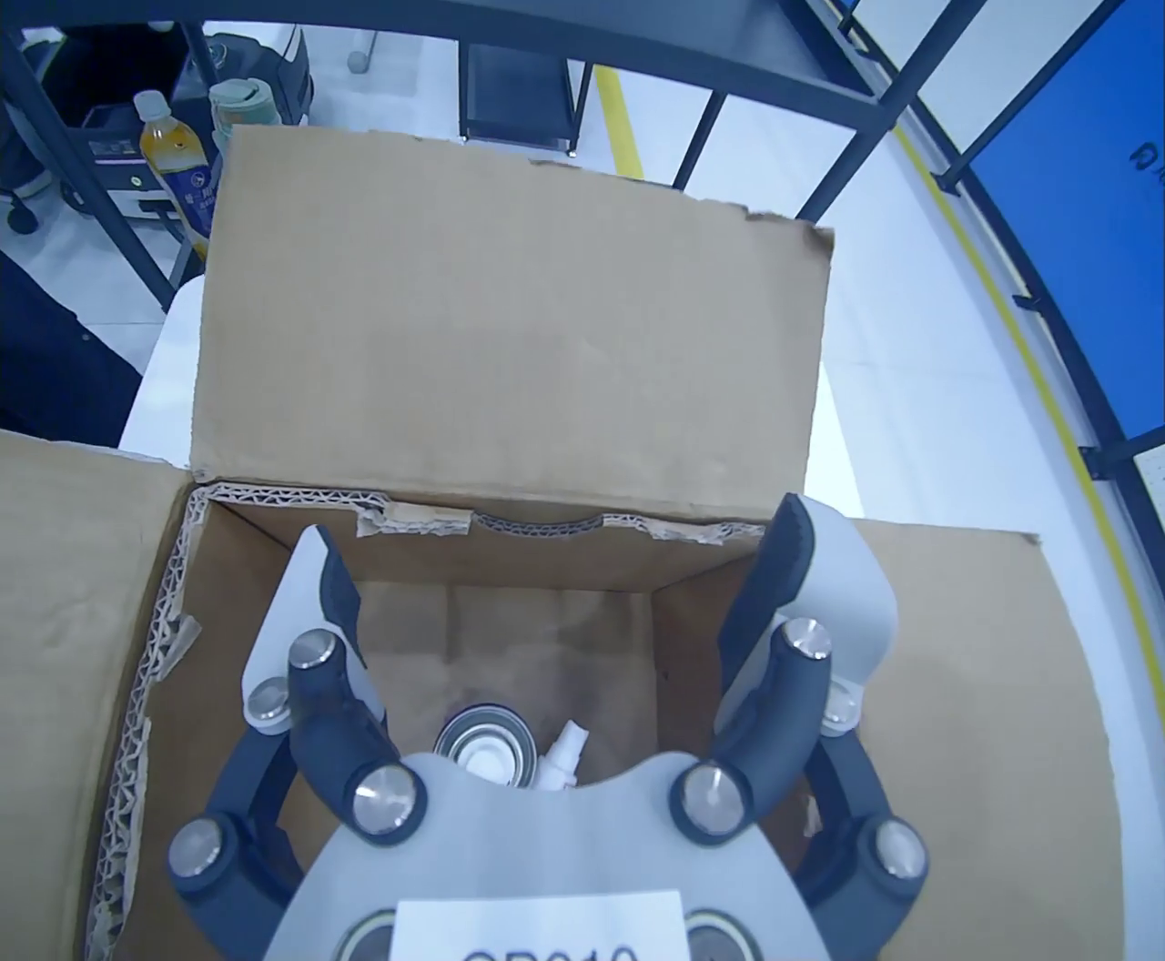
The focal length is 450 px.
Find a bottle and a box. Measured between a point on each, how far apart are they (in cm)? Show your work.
Bottle: pixel (171, 148), depth ~ 40.4 cm
Box: pixel (535, 391), depth ~ 16.1 cm
Offset across the image ~ 49.5 cm
Depth offset = 40.4 - 16.1 = 24.3 cm
Total distance = sqrt(offset across the image**2 + depth offset**2) = sqrt(49.5**2 + 24.3**2) = 55.1 cm
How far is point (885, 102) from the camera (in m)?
0.38
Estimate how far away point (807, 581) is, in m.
0.08
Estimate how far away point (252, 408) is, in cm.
14.5
